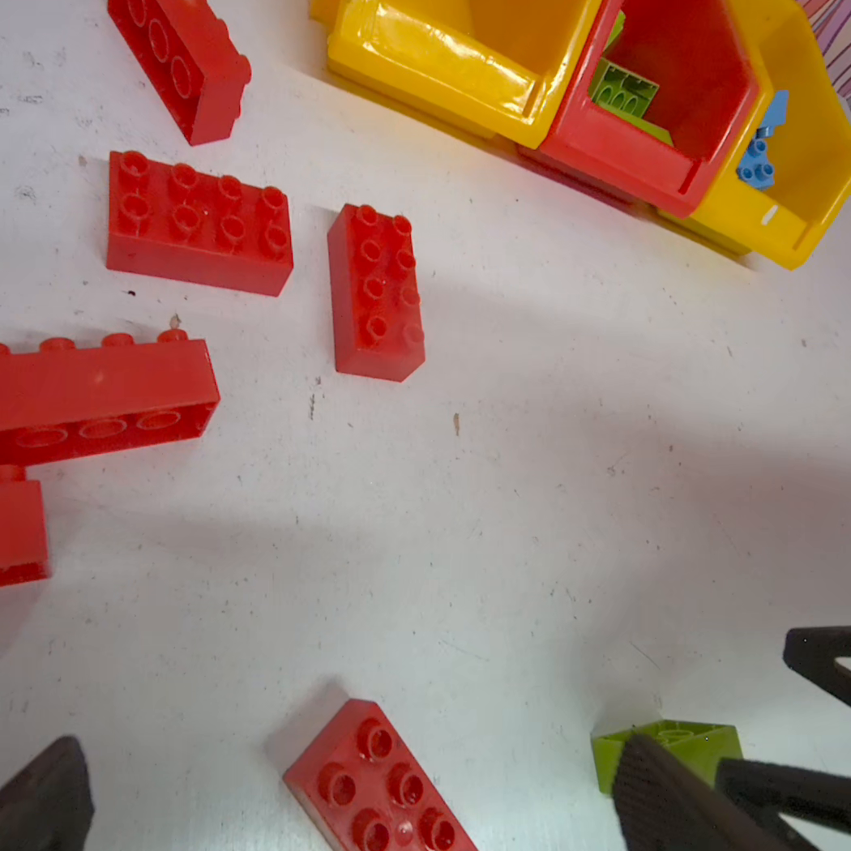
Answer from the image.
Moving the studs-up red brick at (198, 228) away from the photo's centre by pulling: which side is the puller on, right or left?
Left.
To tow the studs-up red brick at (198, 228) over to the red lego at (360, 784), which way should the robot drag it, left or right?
Right.
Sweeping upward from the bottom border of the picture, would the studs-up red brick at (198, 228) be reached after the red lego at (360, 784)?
Yes.
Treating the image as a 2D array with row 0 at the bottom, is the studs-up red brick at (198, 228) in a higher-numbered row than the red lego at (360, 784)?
Yes.
